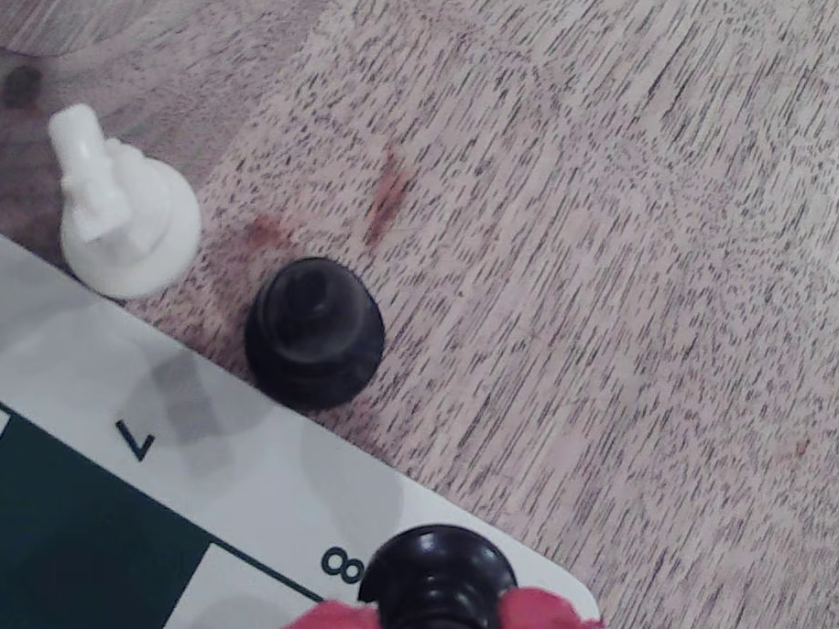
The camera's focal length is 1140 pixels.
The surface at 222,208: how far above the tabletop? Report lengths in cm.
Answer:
0.0 centimetres
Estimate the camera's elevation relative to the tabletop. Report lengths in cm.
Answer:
16.8 centimetres
